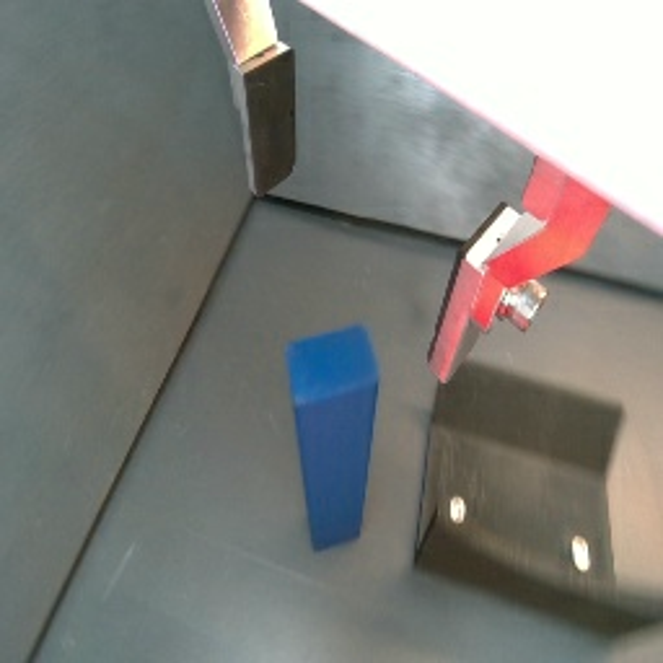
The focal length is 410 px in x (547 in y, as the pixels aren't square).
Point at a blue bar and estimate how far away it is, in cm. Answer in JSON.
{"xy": [335, 376], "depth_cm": 14.8}
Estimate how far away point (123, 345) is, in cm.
30.1
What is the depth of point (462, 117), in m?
0.364
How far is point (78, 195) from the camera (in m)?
0.295
